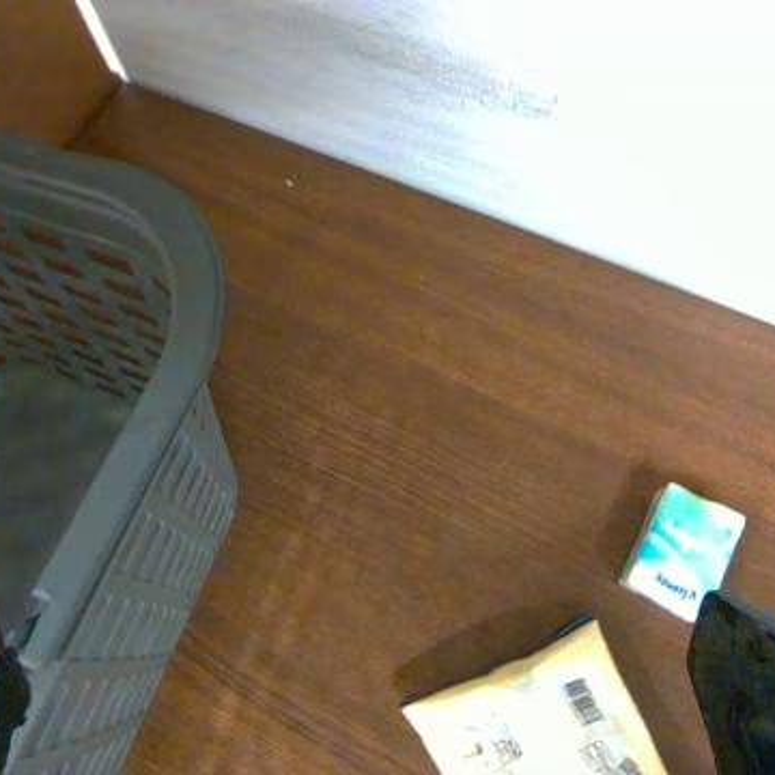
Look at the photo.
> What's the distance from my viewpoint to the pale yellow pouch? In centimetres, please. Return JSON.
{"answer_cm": 42.2}
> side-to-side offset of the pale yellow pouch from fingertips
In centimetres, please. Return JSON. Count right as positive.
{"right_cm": 11.1}
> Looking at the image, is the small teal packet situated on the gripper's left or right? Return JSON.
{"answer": "right"}
